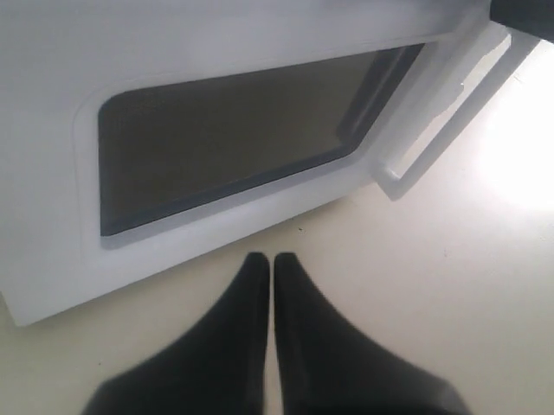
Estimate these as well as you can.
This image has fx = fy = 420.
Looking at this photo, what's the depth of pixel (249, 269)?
10.1 cm
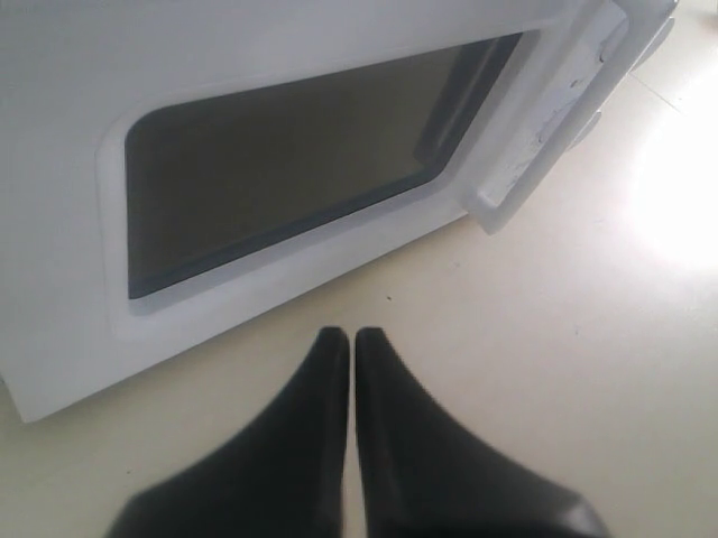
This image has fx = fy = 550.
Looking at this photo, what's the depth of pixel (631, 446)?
36.0 cm
